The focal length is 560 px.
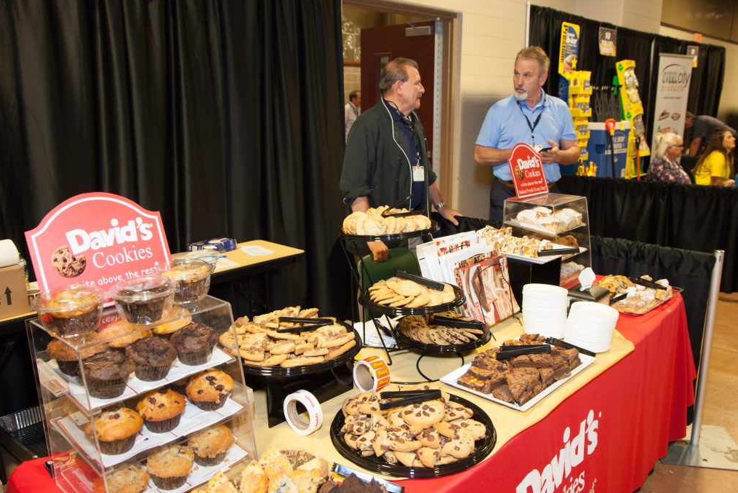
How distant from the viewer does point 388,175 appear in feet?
10.2

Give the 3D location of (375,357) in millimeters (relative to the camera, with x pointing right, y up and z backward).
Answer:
(17, -289, -1476)

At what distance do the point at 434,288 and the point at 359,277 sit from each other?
1.65 ft

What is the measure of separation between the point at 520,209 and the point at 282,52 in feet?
6.05

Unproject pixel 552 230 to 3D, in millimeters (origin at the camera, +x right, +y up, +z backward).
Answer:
(747, 65, -2299)

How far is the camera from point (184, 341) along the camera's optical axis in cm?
109

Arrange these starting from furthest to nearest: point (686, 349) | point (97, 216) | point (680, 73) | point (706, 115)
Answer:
1. point (706, 115)
2. point (680, 73)
3. point (686, 349)
4. point (97, 216)

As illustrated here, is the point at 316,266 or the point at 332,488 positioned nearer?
the point at 332,488

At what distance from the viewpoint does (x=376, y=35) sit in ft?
17.0

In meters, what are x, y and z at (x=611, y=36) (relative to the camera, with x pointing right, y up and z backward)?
(2.74, 2.37, -6.39)

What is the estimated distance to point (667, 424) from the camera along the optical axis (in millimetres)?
2288

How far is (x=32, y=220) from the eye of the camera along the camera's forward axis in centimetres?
252

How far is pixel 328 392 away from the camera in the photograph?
148 cm

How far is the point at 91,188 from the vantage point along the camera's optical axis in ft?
8.97

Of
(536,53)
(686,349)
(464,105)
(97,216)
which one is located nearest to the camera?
(97,216)

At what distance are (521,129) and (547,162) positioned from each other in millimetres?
293

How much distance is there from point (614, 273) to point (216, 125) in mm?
2312

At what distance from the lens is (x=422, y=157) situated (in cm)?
325

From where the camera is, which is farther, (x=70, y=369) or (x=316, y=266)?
(x=316, y=266)

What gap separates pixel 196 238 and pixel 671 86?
7.11 m

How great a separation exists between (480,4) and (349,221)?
12.8ft

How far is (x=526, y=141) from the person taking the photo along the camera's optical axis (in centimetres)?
385
